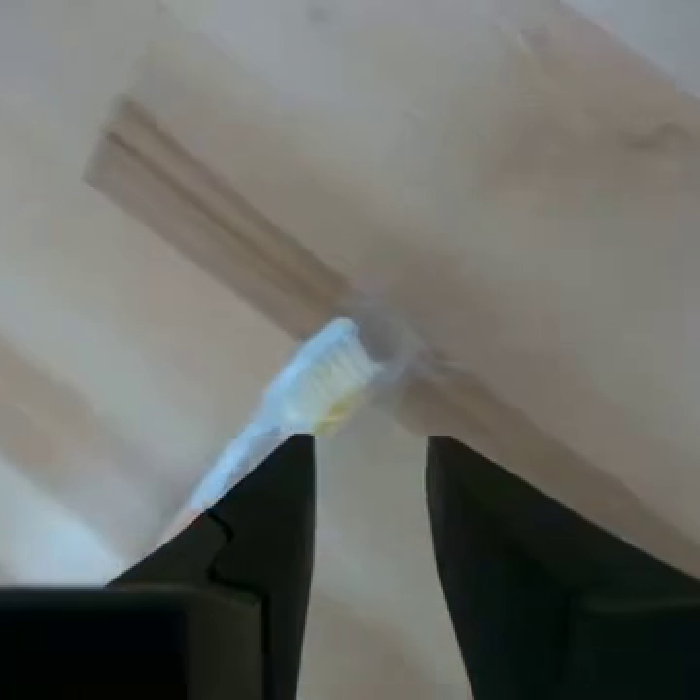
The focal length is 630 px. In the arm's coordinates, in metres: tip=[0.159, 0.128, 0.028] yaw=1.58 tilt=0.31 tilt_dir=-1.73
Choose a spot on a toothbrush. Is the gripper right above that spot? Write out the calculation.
Toothbrush: at (321, 387)
Spot straight below the gripper: (412, 379)
Offset right in the image ≈ -0.020 m
Offset up in the image ≈ -0.003 m
Image right, in the arm's axes = (cos(yaw), sin(yaw)) = (cos(1.58), sin(1.58)) = (-0.009, 1.000)
Image up, in the arm's axes = (-sin(yaw), cos(yaw)) = (-1.000, -0.009)
Move = offset right * image right + offset up * image up = -0.020 * (-0.009, 1.000) + (-0.003) * (-1.000, -0.009) = (0.003, -0.020) m
New position = tip + move = (0.159, 0.128) + (0.003, -0.020) = (0.162, 0.108) m
Length of the move = sqrt(0.003^2 + (-0.020)^2) = 0.02022 m
Lined up (within 0.02 m)? 0.02022 >= 0.02, so no
